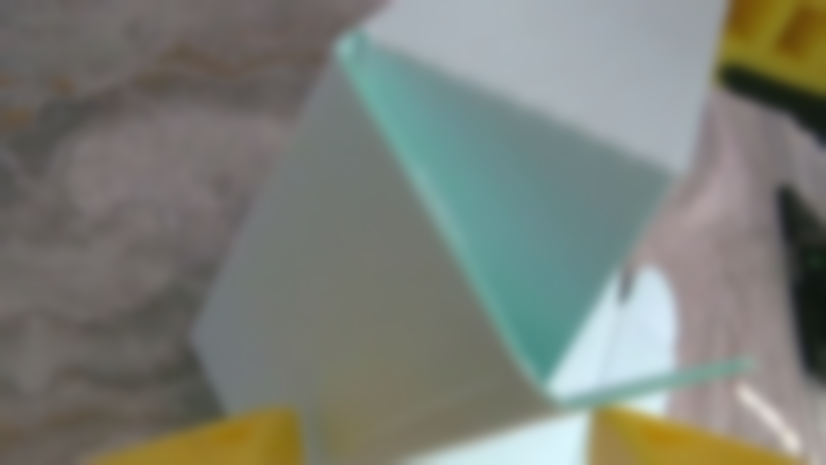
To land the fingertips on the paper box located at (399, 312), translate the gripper 6mm left, 32mm up and 10mm back.
